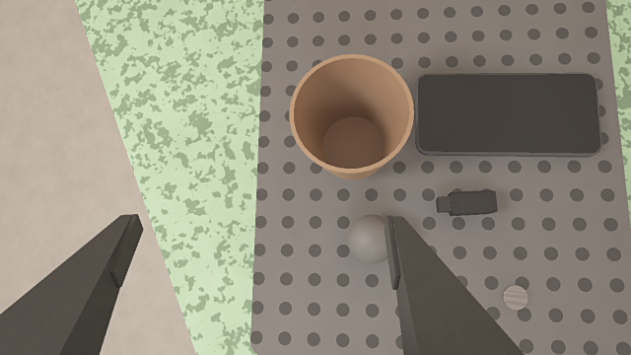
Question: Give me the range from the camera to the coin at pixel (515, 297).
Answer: about 37 cm

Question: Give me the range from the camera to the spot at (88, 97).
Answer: about 143 cm

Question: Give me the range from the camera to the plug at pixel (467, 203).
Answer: about 38 cm

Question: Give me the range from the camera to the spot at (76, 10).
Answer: about 149 cm

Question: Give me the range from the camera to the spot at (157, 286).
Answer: about 130 cm

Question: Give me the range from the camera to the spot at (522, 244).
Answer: about 38 cm

